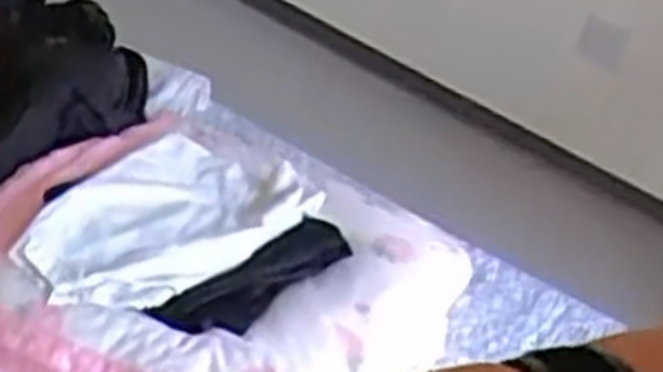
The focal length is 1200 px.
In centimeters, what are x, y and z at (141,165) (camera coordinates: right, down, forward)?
(-22.3, -2.5, 139.5)

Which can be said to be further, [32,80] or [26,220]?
[32,80]

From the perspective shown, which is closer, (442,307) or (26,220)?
(26,220)

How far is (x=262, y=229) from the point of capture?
132.7cm

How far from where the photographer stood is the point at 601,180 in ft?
8.930

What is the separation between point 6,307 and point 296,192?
1.199 feet

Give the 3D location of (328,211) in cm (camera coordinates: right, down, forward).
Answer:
(-0.5, 3.0, 140.6)

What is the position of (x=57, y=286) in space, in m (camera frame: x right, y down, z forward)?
(-0.279, 0.103, 1.200)

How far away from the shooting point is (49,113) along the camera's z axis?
1481 millimetres

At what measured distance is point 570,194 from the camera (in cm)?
277.6

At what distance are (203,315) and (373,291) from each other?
0.200 meters

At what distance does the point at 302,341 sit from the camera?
121.5cm

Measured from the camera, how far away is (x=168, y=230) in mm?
1279

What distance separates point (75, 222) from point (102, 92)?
13.55 inches

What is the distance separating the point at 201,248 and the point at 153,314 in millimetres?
96

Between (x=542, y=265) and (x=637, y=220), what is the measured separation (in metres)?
0.248

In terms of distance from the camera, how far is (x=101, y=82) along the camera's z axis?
1.561m

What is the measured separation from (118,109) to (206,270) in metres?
0.383

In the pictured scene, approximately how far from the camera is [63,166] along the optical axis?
135.5 cm

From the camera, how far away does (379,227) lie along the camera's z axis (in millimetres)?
1428
